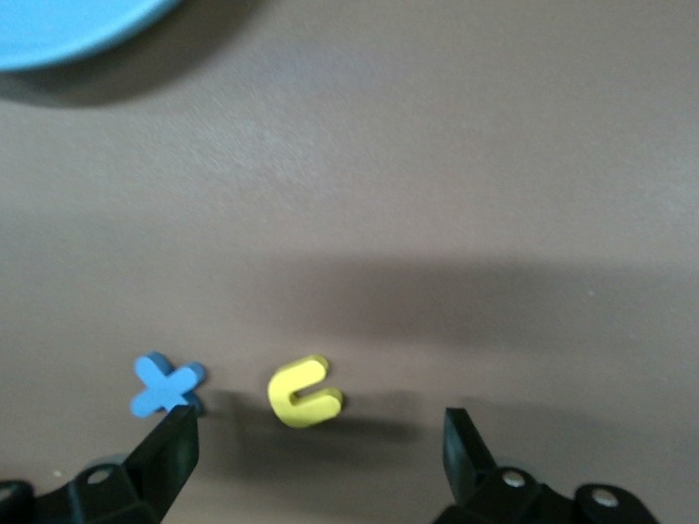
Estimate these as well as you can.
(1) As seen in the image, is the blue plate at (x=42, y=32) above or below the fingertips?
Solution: above
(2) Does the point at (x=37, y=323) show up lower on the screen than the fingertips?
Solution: no
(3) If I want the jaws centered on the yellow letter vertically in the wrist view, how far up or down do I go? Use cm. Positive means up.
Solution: +0.6
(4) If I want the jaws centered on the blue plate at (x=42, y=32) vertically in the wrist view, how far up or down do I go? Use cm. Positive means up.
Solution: +14.2
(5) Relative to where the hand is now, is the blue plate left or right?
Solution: left
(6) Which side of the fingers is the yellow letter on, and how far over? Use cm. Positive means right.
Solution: -0.9
